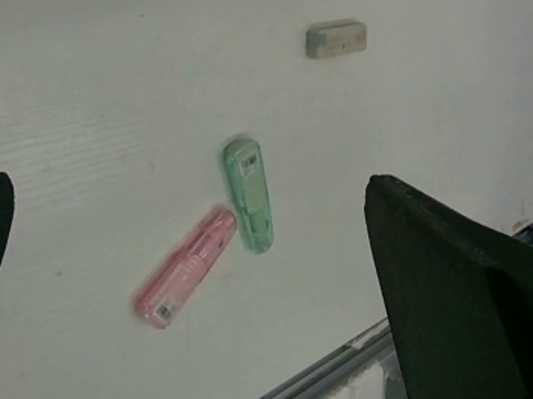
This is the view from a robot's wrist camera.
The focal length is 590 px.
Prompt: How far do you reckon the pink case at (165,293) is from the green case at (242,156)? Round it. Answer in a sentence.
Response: My estimate is 10 centimetres.

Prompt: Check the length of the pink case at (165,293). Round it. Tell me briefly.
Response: Somewhere around 8 centimetres.

